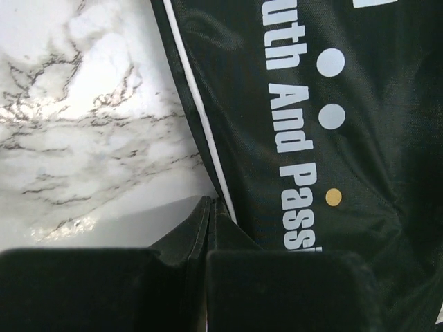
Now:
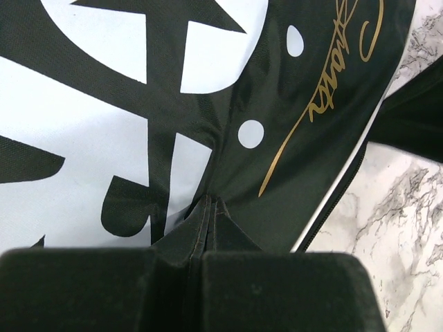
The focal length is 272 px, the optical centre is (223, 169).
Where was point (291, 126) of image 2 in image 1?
out of view
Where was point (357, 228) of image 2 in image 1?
out of view
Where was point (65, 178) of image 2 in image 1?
out of view
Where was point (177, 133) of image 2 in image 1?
out of view
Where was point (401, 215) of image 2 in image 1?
out of view
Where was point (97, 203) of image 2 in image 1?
out of view
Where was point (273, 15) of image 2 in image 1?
out of view
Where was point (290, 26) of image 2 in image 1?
out of view
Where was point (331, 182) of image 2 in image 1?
out of view
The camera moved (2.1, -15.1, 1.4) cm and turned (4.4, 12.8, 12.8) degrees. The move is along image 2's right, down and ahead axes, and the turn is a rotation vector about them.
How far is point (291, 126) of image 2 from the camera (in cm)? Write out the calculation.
In image 1: out of view, so can't triangulate
Estimated depth ≈ 17.5 cm
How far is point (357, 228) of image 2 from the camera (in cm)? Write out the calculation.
In image 1: out of view, so can't triangulate
Estimated depth ≈ 22.8 cm
